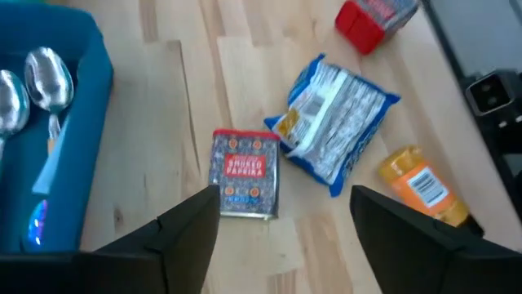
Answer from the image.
> The distance from the gripper fingertips to the smoked paprika tin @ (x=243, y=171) is what?
13.5 cm
> To grab the silver spoon @ (x=47, y=74), do I steer left or right?
left
> Robot self-check: advance 10 cm in gripper direction; still short of the silver spoon @ (x=47, y=74)?
yes
> In the image, to point at the silver spoon @ (x=47, y=74), up or down for the end effector?
up
